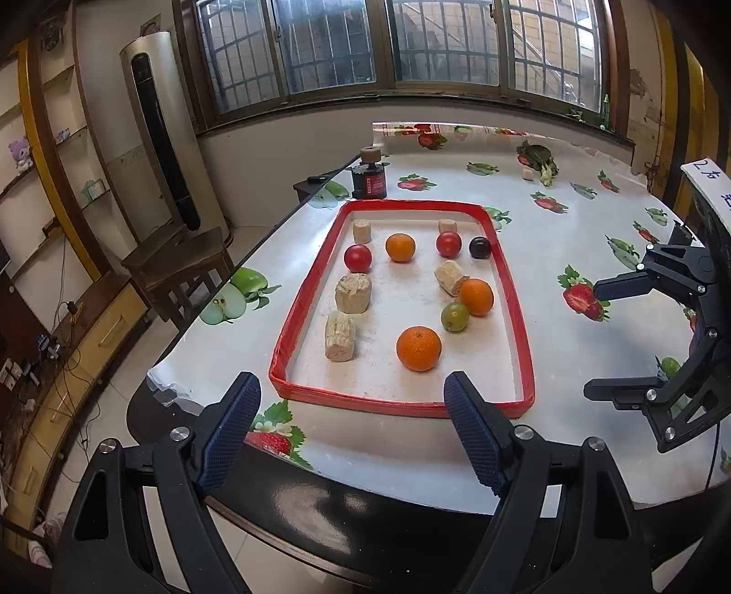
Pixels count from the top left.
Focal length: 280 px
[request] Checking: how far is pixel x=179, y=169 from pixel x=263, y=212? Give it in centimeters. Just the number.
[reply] 72.8
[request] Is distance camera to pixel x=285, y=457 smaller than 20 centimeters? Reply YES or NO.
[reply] YES
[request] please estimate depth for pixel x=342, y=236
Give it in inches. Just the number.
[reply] 14.8
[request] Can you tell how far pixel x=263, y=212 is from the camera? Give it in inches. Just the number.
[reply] 77.1
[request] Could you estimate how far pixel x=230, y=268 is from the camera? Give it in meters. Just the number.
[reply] 1.156
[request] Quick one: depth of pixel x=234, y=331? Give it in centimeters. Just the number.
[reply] 27.6
